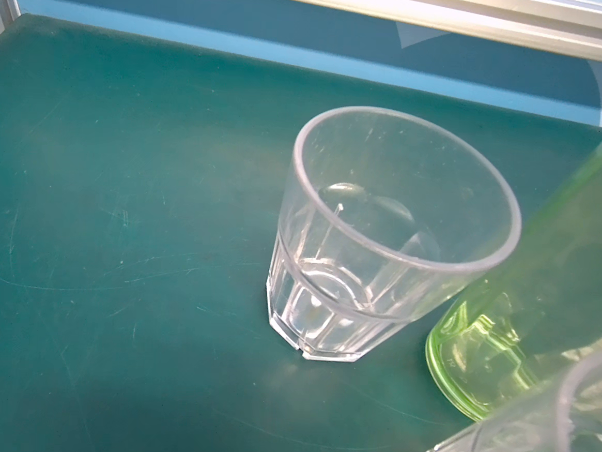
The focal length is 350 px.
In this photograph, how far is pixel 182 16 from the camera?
33.1cm

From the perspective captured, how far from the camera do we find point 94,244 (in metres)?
0.179

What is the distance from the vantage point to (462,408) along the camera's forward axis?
0.175 metres

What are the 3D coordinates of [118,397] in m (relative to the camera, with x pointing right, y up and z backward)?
(-0.081, -0.072, -0.136)

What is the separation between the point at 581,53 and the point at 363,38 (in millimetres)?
172

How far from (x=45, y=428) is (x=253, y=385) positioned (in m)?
0.093

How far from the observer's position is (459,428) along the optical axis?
0.182 meters

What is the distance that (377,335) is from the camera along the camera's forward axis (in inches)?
5.93

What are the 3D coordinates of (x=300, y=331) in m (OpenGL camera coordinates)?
(-0.001, -0.047, -0.163)

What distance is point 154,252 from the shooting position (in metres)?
0.188

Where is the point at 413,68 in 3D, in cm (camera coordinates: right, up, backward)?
(10.1, 13.9, -38.5)

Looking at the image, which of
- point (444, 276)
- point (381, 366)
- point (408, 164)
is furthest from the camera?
point (381, 366)

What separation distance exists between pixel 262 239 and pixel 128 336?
0.319ft

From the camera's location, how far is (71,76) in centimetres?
26.9

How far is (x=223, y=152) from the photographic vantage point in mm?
260

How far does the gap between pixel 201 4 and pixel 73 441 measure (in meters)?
0.341

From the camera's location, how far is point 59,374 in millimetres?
133

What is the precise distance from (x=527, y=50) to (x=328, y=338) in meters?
0.346

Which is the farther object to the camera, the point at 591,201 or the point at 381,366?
the point at 381,366

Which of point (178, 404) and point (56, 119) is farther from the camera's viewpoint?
point (56, 119)

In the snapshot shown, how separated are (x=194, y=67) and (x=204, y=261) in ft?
0.679

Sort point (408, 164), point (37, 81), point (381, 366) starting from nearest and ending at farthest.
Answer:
point (408, 164) < point (381, 366) < point (37, 81)

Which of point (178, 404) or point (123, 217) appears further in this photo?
point (123, 217)
